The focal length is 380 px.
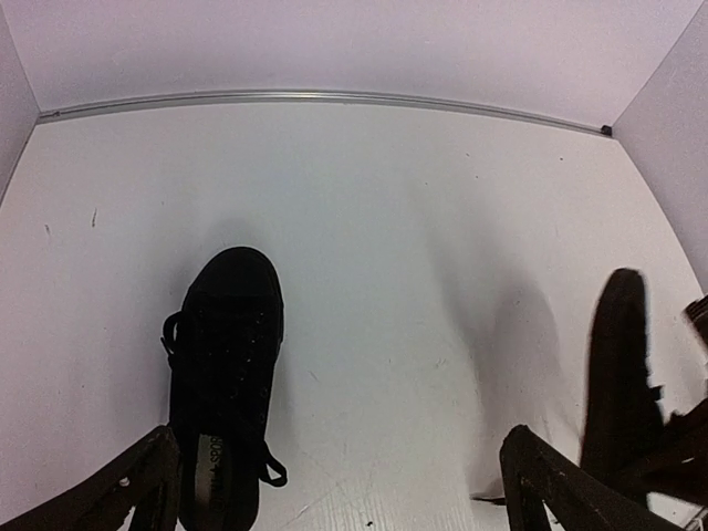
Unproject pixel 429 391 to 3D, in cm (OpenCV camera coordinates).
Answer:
(7.9, 12.2, 32.8)

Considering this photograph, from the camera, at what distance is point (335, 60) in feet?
1.64

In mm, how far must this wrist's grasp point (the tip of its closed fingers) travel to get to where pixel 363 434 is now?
227

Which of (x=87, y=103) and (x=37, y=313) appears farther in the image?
(x=87, y=103)

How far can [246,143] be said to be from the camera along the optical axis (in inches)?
17.40

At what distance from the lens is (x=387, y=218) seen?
16.53 inches

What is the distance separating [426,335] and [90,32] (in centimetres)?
56.4

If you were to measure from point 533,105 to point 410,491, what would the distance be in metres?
0.69

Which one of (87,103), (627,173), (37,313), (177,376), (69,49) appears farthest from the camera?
(627,173)

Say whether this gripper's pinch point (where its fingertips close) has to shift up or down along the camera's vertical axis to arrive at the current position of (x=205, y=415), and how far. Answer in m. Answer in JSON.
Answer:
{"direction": "down", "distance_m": 0.054}

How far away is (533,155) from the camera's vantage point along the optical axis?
0.54 metres

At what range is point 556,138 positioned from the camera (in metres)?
0.59

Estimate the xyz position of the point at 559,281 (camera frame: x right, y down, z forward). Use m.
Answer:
(0.270, 0.029, 0.421)

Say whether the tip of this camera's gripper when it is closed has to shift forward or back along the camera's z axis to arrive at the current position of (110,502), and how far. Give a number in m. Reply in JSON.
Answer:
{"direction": "back", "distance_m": 0.037}

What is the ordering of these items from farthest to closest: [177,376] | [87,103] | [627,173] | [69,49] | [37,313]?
[627,173] > [87,103] > [69,49] > [37,313] > [177,376]

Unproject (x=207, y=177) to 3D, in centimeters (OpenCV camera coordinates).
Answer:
(-15.7, -9.3, 40.5)

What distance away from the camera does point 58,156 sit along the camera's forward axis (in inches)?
15.18

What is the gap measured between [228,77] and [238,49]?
0.170 ft

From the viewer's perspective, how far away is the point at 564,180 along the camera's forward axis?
0.53 meters

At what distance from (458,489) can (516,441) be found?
0.845 ft

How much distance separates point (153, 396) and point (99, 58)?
453 mm

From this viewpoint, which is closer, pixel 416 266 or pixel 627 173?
pixel 416 266

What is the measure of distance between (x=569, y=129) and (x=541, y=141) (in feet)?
0.40

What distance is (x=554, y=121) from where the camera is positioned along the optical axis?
25.49 inches

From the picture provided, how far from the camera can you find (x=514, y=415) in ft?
1.07

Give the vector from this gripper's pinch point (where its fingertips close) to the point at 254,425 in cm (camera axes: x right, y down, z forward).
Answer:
(-6.4, 6.7, 15.2)
